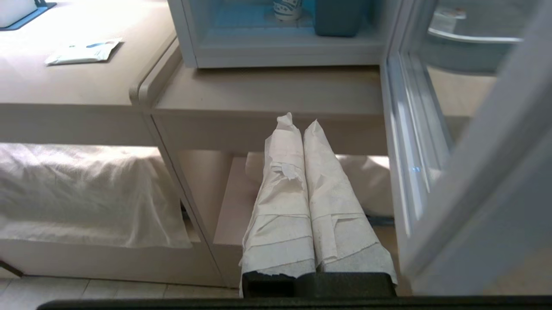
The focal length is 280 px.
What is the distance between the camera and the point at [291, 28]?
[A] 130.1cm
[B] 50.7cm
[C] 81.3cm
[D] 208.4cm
[B] 50.7cm
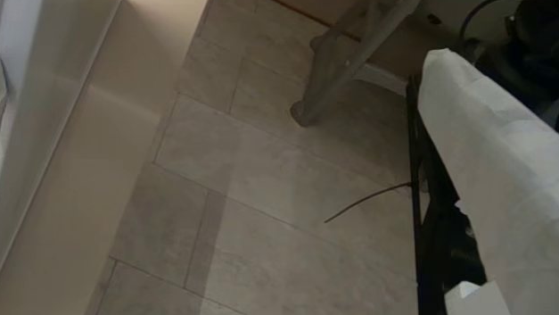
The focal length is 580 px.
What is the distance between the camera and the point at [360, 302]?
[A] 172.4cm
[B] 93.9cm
[A] 172.4cm
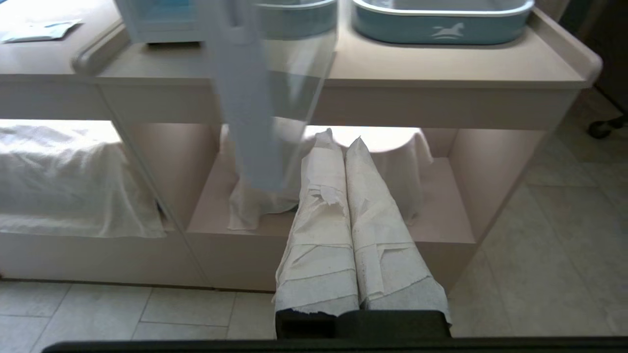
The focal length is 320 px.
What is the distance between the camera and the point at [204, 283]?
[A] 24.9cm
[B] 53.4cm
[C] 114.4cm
[C] 114.4cm
